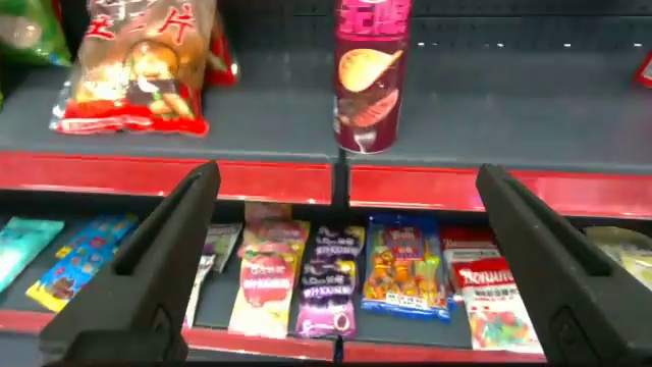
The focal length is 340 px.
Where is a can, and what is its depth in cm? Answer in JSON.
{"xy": [372, 27], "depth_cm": 25.8}
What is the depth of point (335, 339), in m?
0.604
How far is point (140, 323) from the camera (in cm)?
6.9
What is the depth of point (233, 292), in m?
0.687
